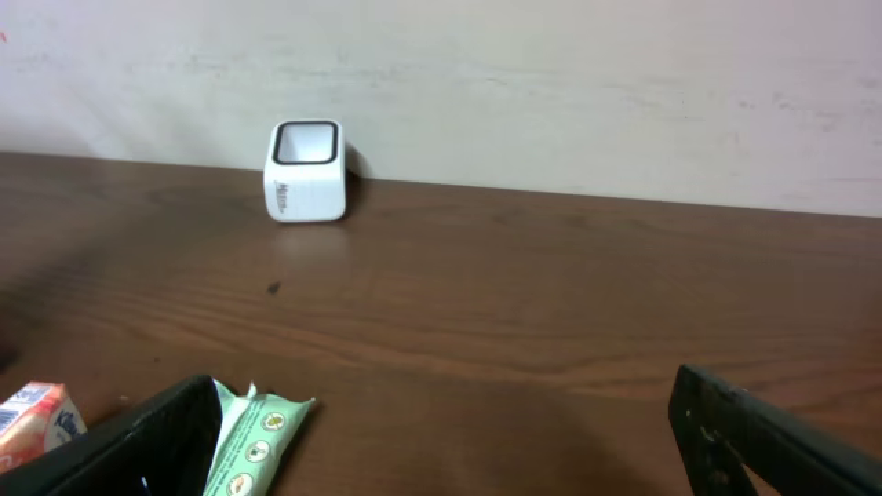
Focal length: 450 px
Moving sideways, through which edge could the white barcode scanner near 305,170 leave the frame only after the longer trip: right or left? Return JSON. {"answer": "right"}
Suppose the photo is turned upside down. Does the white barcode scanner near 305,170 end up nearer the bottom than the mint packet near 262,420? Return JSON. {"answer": "yes"}
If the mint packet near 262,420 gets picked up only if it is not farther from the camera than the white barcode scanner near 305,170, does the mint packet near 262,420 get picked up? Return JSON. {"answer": "yes"}
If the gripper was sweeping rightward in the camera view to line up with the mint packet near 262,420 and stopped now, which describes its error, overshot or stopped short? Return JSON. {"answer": "overshot"}
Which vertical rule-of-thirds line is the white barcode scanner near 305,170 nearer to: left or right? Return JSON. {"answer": "left"}
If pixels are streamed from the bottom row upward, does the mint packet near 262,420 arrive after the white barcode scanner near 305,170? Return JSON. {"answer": "no"}
